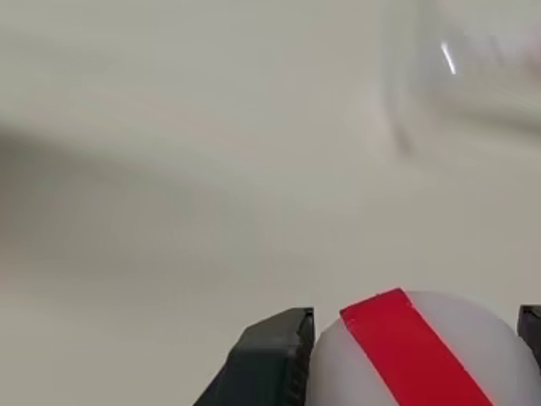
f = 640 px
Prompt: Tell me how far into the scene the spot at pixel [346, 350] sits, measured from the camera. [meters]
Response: 0.084 meters.

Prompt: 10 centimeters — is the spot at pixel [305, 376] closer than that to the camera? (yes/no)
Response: Yes.

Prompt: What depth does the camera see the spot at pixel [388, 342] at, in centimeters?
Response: 8.3 centimeters.

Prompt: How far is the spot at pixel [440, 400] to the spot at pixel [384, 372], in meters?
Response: 0.008 meters.

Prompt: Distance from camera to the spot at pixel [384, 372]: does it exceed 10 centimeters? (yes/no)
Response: No.

